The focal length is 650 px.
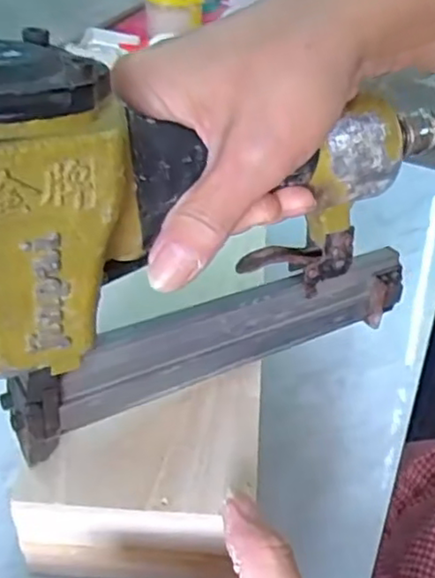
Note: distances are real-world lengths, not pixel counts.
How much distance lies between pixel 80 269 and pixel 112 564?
6.29 inches

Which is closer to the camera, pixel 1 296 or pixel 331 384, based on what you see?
pixel 1 296

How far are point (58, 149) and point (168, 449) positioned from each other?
0.522 ft

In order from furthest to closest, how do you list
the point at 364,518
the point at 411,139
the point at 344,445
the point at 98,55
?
the point at 98,55, the point at 344,445, the point at 364,518, the point at 411,139

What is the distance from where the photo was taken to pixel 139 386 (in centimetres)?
28.7

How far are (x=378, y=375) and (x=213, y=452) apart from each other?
6.34 inches

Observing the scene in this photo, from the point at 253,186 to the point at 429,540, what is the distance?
0.256 m

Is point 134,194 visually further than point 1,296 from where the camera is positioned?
Yes

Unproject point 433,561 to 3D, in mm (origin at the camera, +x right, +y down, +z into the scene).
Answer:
(121, 152, 359)

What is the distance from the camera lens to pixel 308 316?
330mm

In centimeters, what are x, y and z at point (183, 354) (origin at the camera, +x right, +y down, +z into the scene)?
(-1.4, 2.9, 29.5)

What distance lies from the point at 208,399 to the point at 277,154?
0.468 ft

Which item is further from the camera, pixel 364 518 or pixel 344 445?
pixel 344 445

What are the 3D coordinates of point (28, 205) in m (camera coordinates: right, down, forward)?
(-0.055, -0.025, 0.194)

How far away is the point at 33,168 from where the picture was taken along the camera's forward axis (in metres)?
0.189

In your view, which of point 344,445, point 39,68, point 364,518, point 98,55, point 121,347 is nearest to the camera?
point 39,68

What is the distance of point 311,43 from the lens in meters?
0.213

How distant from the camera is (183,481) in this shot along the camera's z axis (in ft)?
0.943

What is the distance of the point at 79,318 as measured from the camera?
22.8 cm

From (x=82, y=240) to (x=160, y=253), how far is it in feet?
0.122

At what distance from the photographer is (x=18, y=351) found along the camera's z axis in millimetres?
223

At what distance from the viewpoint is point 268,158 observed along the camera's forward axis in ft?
0.718

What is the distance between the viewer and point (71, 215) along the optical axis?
0.203 m
